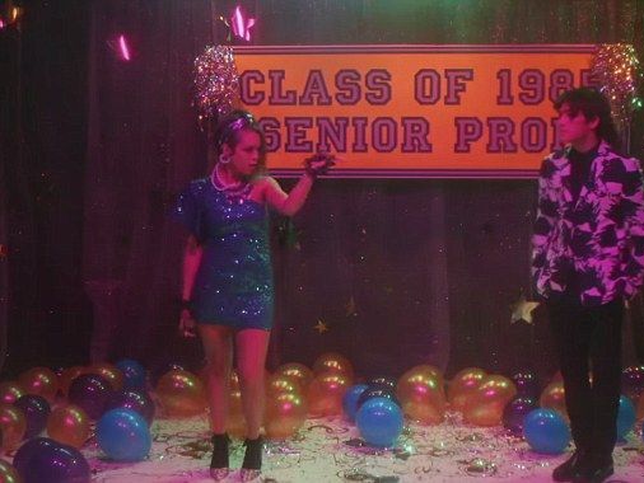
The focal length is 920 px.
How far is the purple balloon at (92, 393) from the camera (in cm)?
464.8
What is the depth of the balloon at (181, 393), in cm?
475.8
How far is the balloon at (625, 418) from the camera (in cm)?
437.5
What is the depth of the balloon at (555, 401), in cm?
457.4
